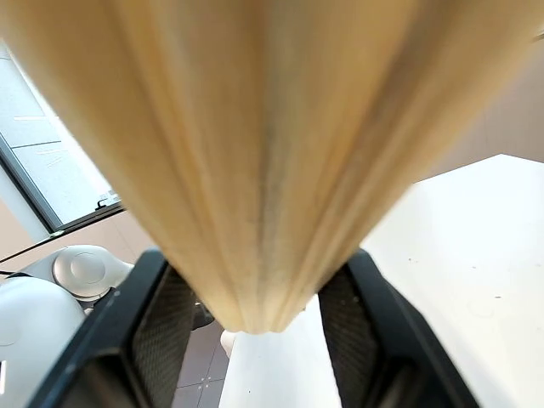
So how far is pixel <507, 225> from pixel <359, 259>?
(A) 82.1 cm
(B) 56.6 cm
(B)
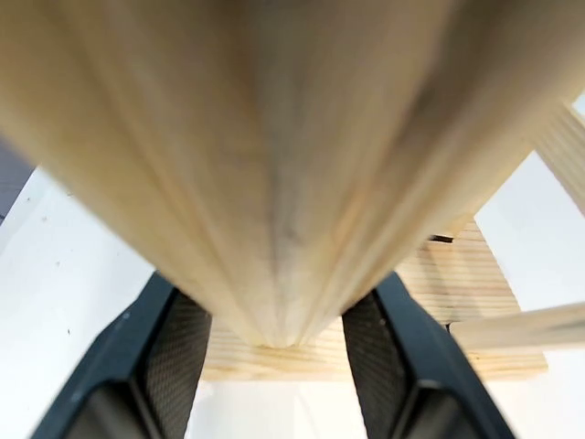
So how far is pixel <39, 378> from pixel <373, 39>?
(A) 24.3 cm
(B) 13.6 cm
(A)
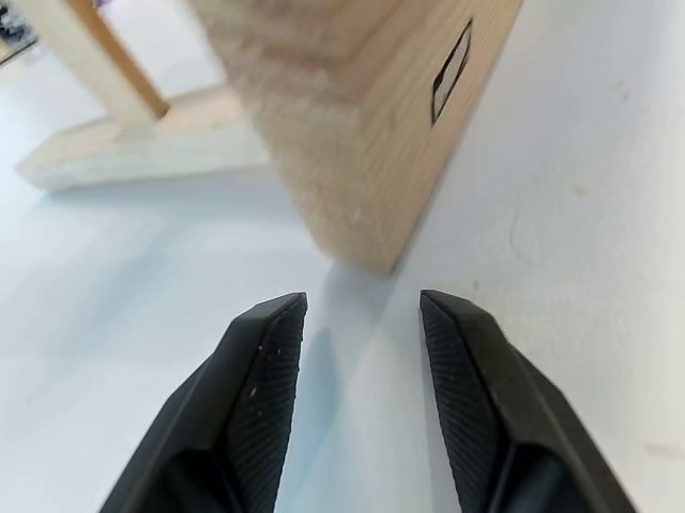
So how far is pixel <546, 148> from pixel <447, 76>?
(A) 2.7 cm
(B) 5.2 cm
(B)
